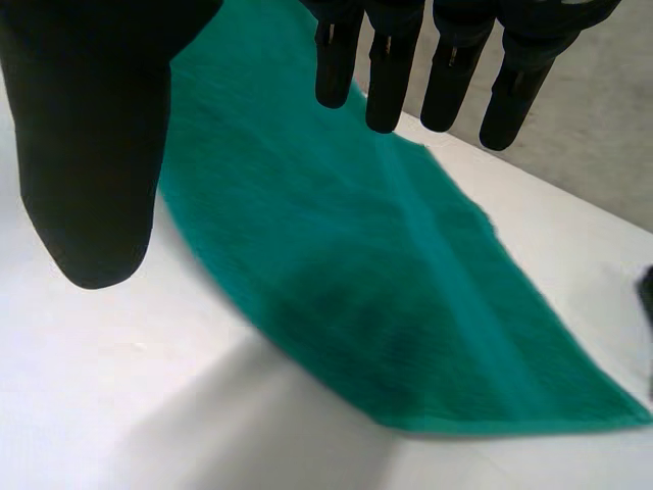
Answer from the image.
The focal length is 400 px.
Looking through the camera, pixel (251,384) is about 195 millimetres away.
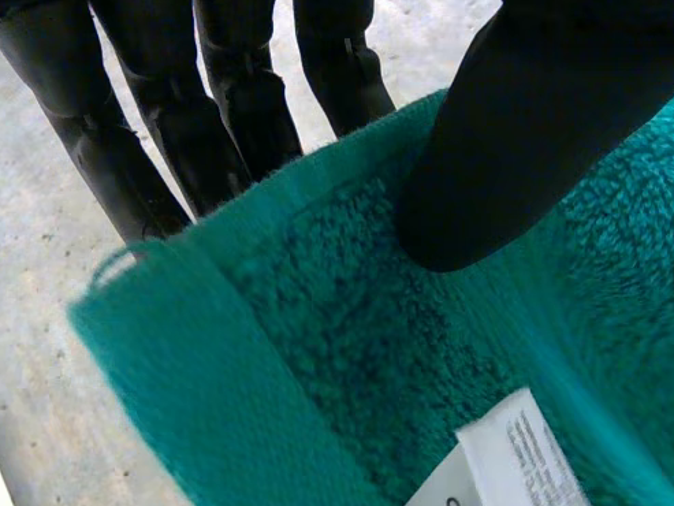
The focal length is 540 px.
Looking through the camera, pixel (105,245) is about 608 millimetres away.
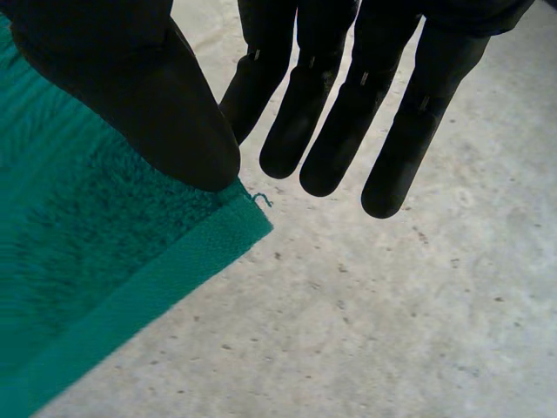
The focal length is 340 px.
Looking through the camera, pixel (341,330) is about 528 millimetres away.
